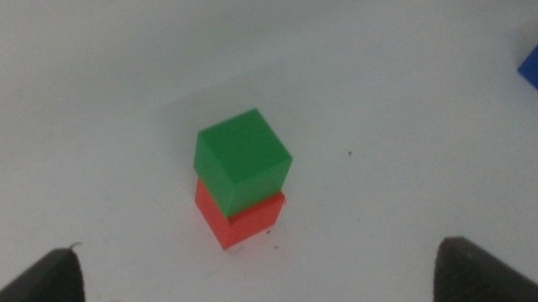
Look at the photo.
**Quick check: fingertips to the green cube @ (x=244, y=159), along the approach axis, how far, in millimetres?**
258mm.

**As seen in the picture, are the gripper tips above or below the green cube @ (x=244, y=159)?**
Below.

